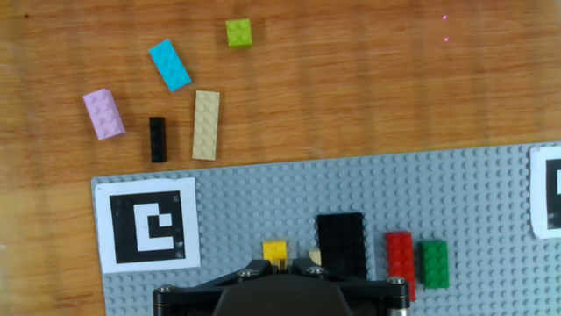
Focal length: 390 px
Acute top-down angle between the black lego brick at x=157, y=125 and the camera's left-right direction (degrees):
89
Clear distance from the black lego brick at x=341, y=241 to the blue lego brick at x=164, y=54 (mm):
131
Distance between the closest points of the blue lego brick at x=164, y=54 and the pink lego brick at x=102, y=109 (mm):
36
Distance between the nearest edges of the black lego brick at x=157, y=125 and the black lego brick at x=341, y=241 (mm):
115
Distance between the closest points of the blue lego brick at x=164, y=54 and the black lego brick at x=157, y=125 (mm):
20
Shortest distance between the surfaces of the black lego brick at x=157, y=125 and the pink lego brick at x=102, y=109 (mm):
18
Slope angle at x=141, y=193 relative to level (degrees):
0
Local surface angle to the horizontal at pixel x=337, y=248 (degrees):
2
